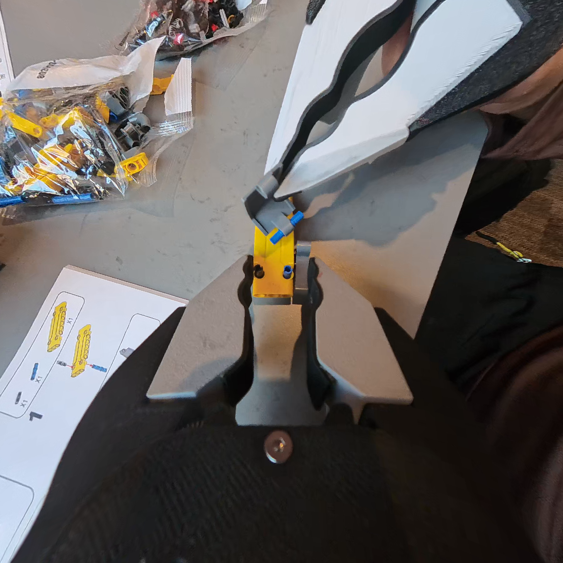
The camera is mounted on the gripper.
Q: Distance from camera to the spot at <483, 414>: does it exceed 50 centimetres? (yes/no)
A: No
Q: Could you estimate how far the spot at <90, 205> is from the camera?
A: About 0.167 metres
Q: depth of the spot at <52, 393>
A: About 0.136 metres
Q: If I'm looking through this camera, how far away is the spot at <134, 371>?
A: About 0.069 metres
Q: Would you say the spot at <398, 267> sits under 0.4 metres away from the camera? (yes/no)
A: Yes
